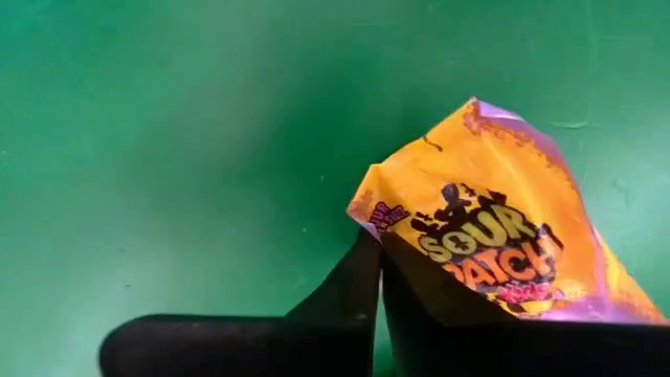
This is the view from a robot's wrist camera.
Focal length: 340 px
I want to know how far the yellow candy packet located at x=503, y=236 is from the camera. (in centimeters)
roughly 9.7 centimeters

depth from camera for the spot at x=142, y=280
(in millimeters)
roughly 109 millimeters

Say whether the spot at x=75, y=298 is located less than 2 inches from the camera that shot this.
no

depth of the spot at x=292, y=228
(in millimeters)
roughly 108 millimeters

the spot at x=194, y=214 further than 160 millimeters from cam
no

